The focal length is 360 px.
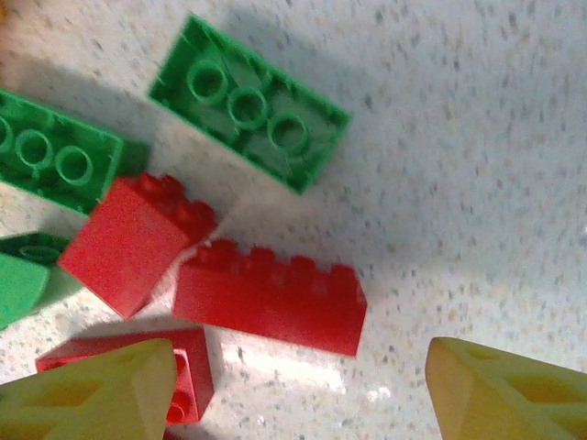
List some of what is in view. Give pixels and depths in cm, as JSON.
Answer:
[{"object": "short red brick", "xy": [133, 242], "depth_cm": 11.9}, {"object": "long red brick", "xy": [271, 297], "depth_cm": 11.8}]

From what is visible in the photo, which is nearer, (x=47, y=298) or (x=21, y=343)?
(x=47, y=298)

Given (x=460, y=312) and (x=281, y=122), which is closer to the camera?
(x=281, y=122)

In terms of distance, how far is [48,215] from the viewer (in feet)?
0.50

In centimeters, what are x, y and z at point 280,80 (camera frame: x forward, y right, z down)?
(12.5, -0.5, -5.0)

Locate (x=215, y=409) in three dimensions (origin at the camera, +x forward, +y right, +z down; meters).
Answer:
(0.157, -0.035, 0.082)

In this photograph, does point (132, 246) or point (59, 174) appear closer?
point (132, 246)

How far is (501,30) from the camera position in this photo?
130 millimetres

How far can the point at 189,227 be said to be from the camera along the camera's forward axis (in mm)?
122

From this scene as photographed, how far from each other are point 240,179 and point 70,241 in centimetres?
7.9

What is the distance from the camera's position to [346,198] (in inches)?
5.60

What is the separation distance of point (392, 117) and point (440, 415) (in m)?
0.10

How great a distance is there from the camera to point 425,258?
143mm

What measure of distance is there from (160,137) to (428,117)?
106 mm

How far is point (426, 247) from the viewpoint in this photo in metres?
0.14

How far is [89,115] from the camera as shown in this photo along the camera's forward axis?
0.481 ft

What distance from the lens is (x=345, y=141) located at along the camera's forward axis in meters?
0.14
